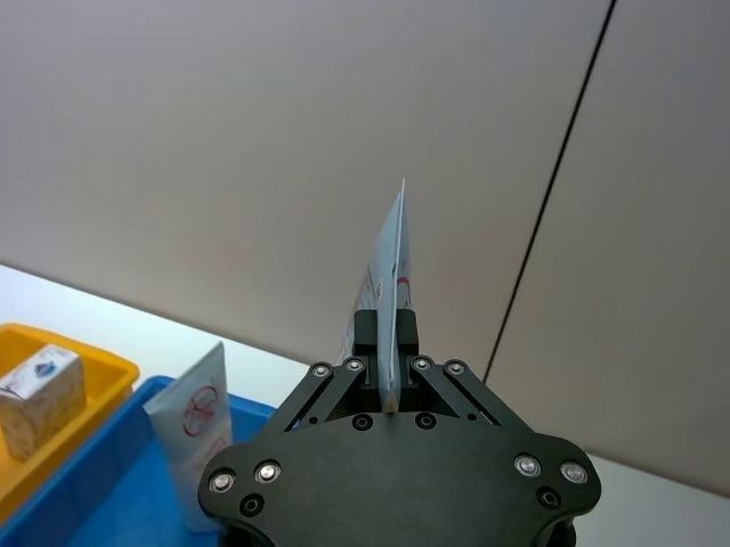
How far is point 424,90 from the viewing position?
0.382m

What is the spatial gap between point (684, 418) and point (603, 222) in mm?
236

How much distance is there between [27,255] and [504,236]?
26.09 inches

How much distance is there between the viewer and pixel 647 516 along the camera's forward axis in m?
0.454

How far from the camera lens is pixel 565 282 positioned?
417mm

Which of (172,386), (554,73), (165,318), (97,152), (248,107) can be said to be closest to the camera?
(172,386)

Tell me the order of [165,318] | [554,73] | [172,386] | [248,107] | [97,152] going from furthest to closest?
[165,318] > [97,152] > [248,107] > [554,73] > [172,386]

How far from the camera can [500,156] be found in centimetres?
38.6

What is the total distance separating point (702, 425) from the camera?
44.9cm

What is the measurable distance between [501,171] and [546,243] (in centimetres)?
8.0

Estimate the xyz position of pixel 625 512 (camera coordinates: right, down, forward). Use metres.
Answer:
(0.265, 0.248, 0.455)

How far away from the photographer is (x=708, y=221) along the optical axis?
0.360 m

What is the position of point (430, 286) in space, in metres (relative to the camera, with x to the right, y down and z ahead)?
(0.066, 0.016, 0.466)

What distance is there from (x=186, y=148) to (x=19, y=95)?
0.704ft

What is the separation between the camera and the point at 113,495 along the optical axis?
0.408 metres

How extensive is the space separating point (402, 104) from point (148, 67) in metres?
0.262

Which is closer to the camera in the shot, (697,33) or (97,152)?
(697,33)

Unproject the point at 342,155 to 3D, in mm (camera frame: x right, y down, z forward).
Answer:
(-23, -110, 426)

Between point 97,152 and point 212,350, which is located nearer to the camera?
point 212,350

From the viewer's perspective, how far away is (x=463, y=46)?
361 mm

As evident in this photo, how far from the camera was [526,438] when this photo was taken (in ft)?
0.395

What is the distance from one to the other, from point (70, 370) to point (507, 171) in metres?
0.433

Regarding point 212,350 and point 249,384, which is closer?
point 212,350
